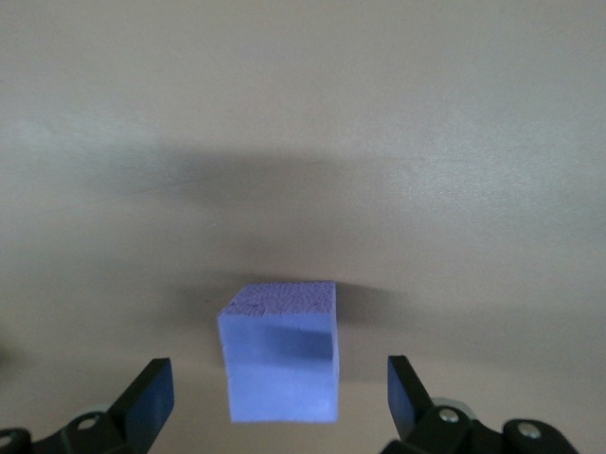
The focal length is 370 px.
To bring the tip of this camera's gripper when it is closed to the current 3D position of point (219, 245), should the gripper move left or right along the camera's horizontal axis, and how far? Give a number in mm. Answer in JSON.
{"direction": "left", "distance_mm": 47}

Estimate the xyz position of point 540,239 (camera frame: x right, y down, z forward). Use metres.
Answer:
(0.144, 0.007, 0.222)

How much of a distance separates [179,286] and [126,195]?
0.07 metres

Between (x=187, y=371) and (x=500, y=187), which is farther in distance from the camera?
(x=187, y=371)

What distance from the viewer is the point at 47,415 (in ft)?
0.93

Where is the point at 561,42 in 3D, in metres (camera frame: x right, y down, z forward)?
(0.145, -0.106, 0.206)

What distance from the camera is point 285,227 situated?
24.0cm

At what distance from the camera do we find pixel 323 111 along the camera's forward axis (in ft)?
0.74

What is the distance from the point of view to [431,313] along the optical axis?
0.24m

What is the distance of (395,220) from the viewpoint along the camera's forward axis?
231 mm

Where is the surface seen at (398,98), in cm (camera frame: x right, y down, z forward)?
(5.6, -7.8, 22.0)

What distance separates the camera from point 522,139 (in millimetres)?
215

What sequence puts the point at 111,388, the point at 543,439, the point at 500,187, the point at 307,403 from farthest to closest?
the point at 111,388
the point at 500,187
the point at 307,403
the point at 543,439

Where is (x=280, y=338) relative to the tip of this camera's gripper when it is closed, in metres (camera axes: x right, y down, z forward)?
(-0.002, -0.003, 0.026)

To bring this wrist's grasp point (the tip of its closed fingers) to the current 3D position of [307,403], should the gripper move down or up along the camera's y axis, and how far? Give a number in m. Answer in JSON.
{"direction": "down", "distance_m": 0.033}

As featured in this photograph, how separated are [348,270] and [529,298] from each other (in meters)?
0.11

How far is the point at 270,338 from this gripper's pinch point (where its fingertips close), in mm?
28

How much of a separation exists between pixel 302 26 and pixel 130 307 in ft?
0.73

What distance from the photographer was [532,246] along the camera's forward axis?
0.22 m

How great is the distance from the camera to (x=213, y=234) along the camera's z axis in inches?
9.68

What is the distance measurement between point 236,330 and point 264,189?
91 millimetres

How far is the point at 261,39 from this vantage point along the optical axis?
224 mm

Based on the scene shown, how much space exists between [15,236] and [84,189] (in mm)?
67

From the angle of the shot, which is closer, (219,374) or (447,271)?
(447,271)

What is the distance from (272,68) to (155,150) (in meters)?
0.09

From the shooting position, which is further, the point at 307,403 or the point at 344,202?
the point at 344,202

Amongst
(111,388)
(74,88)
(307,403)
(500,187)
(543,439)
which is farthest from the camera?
(111,388)
